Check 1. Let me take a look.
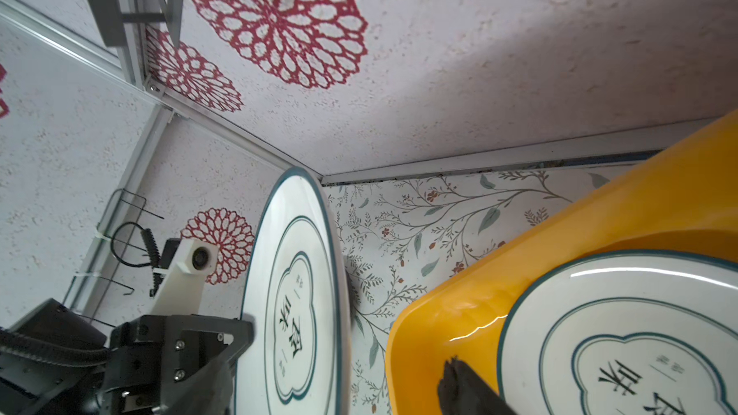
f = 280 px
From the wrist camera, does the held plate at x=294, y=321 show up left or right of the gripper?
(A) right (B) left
(B) left
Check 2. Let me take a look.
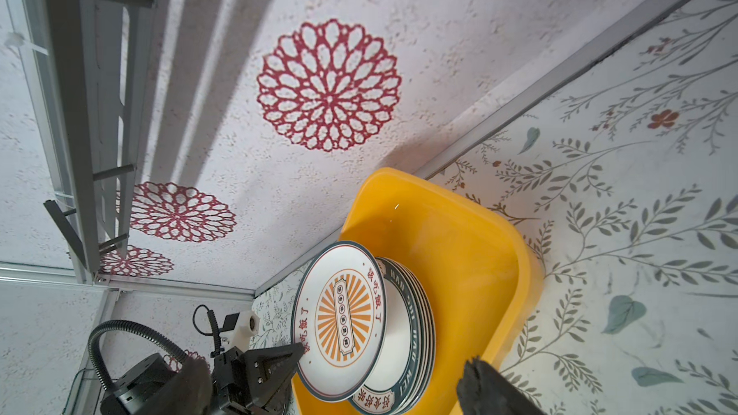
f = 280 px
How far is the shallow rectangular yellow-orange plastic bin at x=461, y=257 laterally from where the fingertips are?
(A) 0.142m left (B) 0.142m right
(B) 0.142m right
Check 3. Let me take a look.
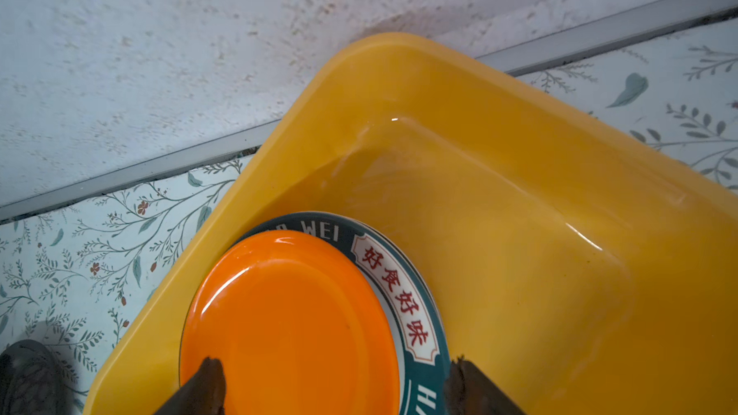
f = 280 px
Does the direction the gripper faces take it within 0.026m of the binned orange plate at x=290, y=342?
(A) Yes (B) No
(B) No
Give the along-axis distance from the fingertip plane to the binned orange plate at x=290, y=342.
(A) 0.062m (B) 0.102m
(A) 0.062m
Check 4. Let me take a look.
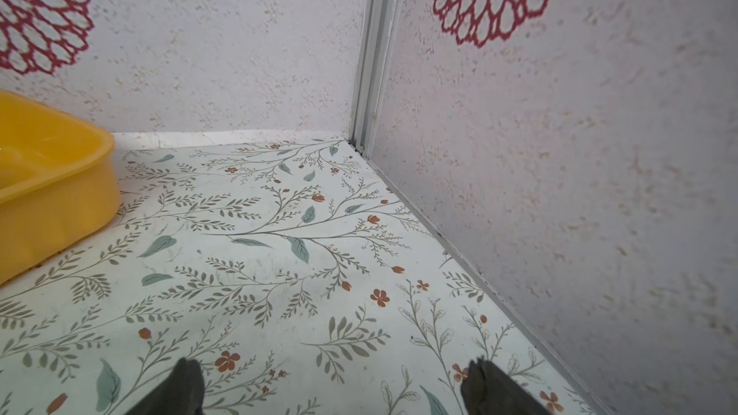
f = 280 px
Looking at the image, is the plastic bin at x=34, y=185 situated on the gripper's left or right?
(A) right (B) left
(B) left
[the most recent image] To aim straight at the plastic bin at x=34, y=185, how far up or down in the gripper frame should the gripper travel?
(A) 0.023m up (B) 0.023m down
(A) 0.023m up
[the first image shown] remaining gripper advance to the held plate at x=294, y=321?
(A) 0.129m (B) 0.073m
(B) 0.073m
